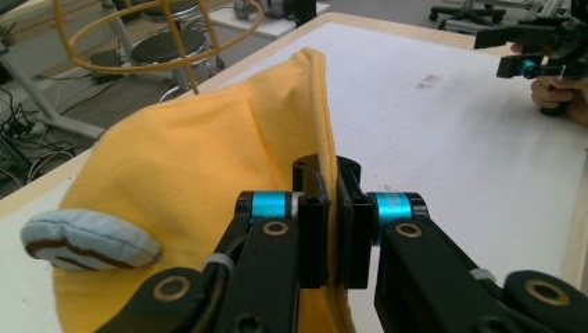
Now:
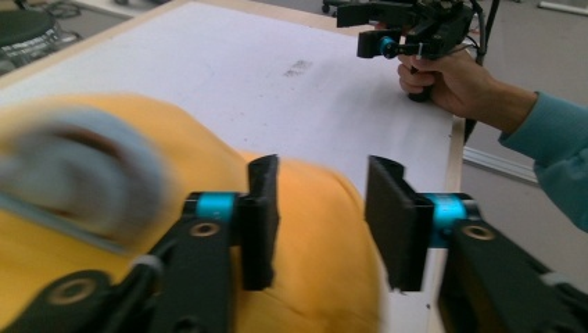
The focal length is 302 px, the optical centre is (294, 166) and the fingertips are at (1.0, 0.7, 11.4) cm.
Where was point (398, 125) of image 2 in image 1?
[528, 137]
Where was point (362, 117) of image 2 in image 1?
[492, 127]
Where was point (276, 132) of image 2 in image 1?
[414, 135]
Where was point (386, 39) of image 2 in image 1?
[527, 62]
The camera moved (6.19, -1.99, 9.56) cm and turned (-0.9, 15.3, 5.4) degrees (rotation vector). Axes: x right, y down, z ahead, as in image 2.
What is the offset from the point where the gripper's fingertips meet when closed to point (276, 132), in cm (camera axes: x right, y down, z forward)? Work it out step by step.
In image 1: (414, 135)
Lens distortion: small
With the camera's turn undone = (414, 135) rotated by (0.9, -15.3, -5.4) degrees = (325, 125)
Parallax in x = 325 - 276 = 49 px
Pixels from centre = 325 - 294 = 31 px
Depth = (focal length * move right - pixels from centre * move ahead) / parallax = (302 * 6.19 - 31 * 9.56) / 49 = (1869.38 - 296.36) / 49 = 1573.02 / 49 = 32.1 cm
Right of the camera = (x - centre x) * depth / focal length = (276 - 294) * 32.1 / 302 = -1.9 cm
Down from the camera = (y - centre y) * depth / focal length = (132 - 166) * 32.1 / 302 = -3.6 cm
From the fingertips = (right, down, depth) - fingertips = (-1.9, -3.6, 32.1) - (1.0, 0.7, 11.4) = (-2.9, -4.3, 20.7) cm
Would the fingertips close on that exact spot? no
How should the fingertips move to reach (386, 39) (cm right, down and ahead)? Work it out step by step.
In image 1: (527, 62)
Lens distortion: small, but the shift is too small to rely on once the turn is undone
Depth ~ 27.5 cm
Right of the camera = (x - centre x) * depth / focal length = (386 - 294) * 27.5 / 302 = 8.4 cm
Down from the camera = (y - centre y) * depth / focal length = (39 - 166) * 27.5 / 302 = -11.6 cm
From the fingertips = (right, down, depth) - fingertips = (8.4, -11.6, 27.5) - (1.0, 0.7, 11.4) = (7.4, -12.3, 16.1) cm
Would the fingertips close on that exact spot? no
